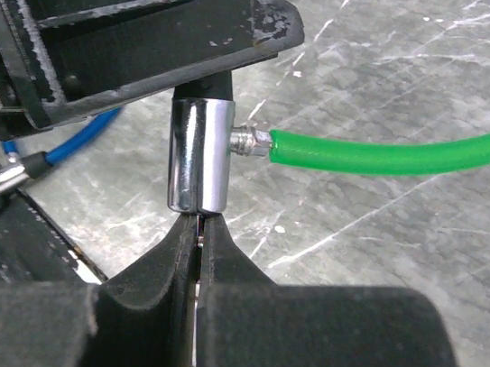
Give the true size of the cylinder at (201, 115) along its longest axis. Answer in a sentence.
Answer:
Judging from the image, the cylinder at (201, 115) is about 38 mm long.
i wonder if the cylinder at (201, 115) is wider than 8 mm
Return a boolean.
Answer:
true
What is the distance between the camera and the cylinder at (201, 115)? Answer in a sentence.
Answer:
The camera's distance to the cylinder at (201, 115) comes out to 129 mm.
